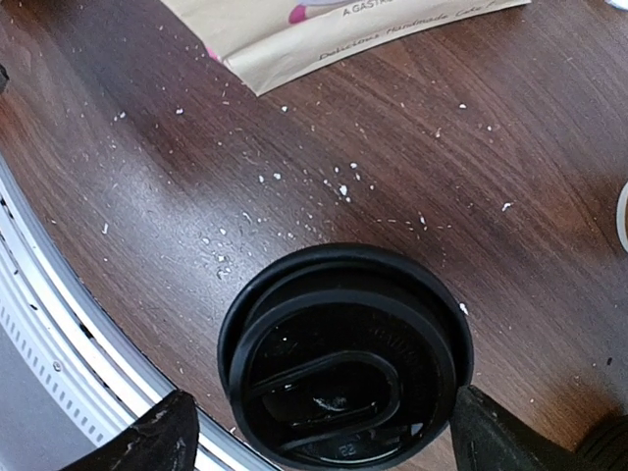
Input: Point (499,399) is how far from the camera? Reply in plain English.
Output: Seen from the camera, point (499,399) lies at a depth of 0.19 m.
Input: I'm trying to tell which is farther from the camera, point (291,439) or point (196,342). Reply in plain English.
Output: Checking point (291,439) against point (196,342), the farther from the camera turns out to be point (196,342).
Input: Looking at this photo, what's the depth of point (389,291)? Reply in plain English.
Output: The camera's distance to point (389,291) comes out to 0.09 m.
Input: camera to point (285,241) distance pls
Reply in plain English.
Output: The camera sees point (285,241) at a depth of 0.20 m.
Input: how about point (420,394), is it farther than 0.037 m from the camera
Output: Yes.
